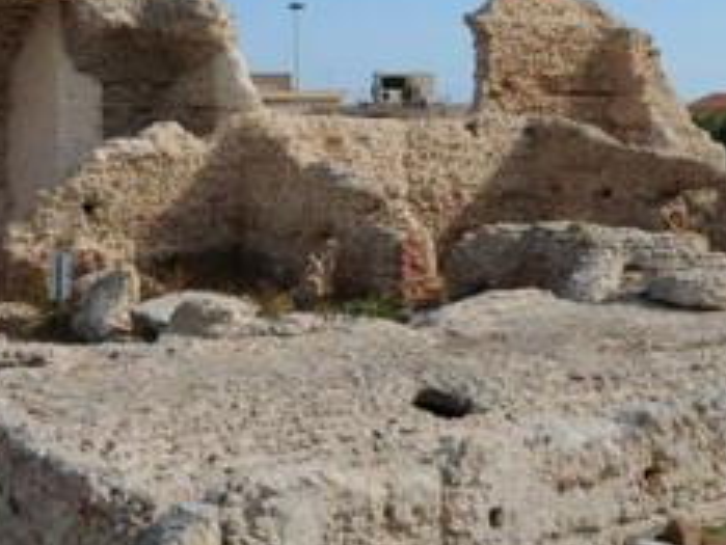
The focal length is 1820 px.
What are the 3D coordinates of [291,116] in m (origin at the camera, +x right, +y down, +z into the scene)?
(-0.73, -1.59, 18.61)

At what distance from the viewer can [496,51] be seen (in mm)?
22535

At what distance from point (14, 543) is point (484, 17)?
50.1 feet

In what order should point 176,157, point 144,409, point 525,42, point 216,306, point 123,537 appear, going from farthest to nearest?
point 525,42 → point 176,157 → point 216,306 → point 144,409 → point 123,537

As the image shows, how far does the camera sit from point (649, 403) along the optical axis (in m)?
9.42

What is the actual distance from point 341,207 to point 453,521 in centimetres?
869

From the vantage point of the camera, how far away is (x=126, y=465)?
7938 mm

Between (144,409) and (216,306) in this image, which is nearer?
(144,409)

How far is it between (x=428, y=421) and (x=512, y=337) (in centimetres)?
198

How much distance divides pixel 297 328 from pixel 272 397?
2.10 metres

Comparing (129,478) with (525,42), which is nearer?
(129,478)

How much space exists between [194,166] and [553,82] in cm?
687

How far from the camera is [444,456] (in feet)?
27.4

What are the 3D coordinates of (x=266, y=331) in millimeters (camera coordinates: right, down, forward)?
(-591, 362, 11163)

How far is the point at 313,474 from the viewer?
7860mm

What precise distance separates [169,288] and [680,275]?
626 centimetres

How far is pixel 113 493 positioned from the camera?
24.8 feet

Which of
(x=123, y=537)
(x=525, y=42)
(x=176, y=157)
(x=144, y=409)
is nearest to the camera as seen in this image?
(x=123, y=537)

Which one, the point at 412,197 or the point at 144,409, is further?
the point at 412,197

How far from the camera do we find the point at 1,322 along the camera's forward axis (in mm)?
15587

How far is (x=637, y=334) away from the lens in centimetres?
1097

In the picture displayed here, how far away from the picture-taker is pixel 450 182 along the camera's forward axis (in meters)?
19.7

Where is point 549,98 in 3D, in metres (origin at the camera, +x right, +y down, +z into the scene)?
(2.37, -2.21, 23.13)
